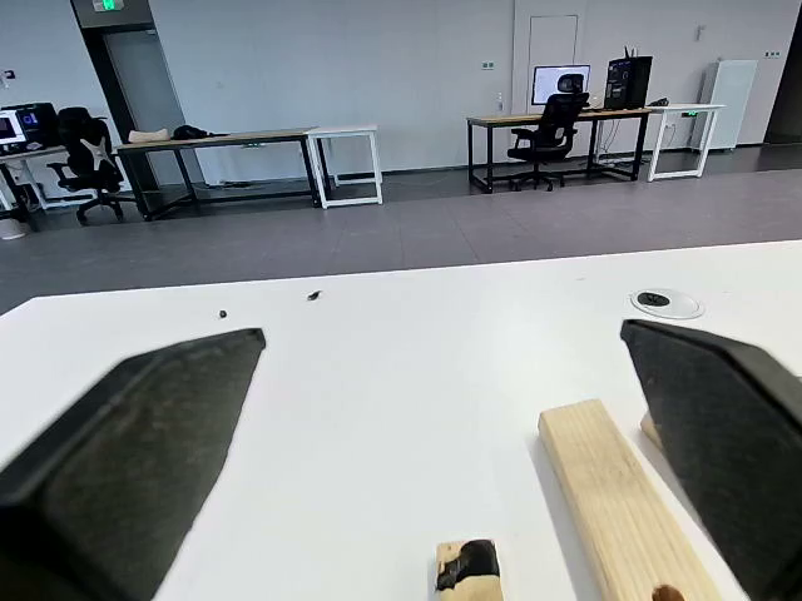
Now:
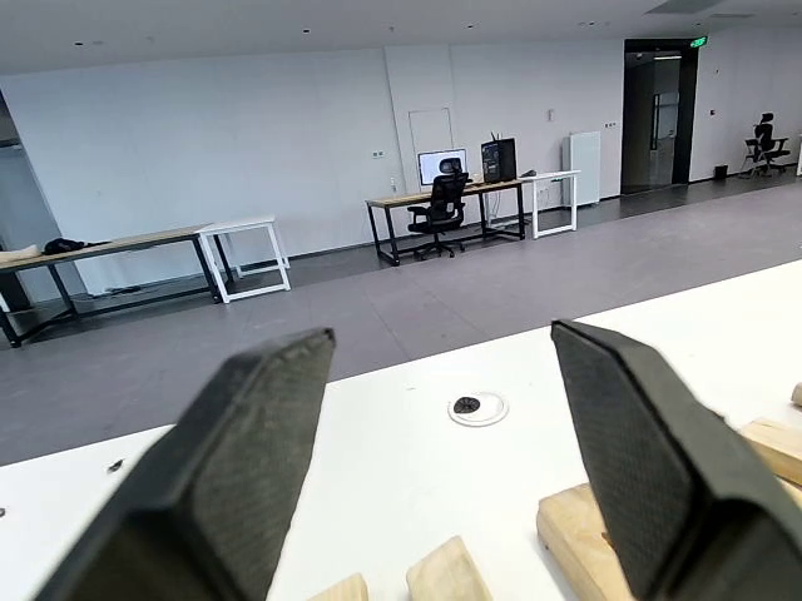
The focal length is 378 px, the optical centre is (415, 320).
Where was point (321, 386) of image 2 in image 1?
on the gripper
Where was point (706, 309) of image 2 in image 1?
out of view
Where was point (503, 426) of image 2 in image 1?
hidden
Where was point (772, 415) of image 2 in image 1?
out of view
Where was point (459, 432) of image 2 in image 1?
hidden
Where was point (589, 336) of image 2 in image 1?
on the gripper
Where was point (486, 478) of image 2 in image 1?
hidden
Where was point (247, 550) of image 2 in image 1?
on the gripper
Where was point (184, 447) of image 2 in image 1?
on the gripper
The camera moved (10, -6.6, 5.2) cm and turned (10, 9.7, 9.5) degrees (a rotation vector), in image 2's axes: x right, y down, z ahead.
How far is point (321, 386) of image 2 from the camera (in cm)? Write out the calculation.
In image 1: it moves with the camera, so can't triangulate
Depth ≈ 9.1 cm
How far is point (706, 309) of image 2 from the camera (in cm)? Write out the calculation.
In image 1: out of view, so can't triangulate
Depth ≈ 50.9 cm
